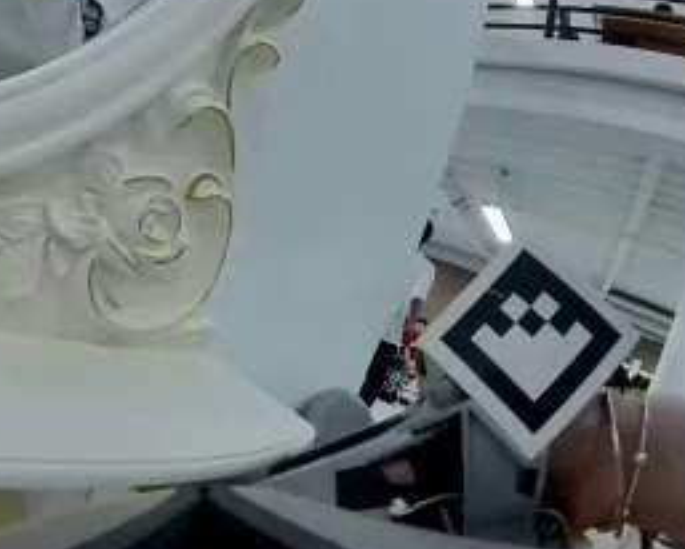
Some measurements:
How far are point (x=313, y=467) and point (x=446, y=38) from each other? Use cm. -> Estimated: 70.3 centimetres.
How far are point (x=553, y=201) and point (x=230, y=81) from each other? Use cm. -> Estimated: 460.6 centimetres.
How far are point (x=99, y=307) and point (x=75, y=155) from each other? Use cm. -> Estimated: 10.5 centimetres.
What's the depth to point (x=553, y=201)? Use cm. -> Depth: 423.6 centimetres.
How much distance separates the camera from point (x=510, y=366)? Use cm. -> 15.7 centimetres, roughly.
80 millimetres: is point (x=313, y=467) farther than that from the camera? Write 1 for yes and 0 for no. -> 1
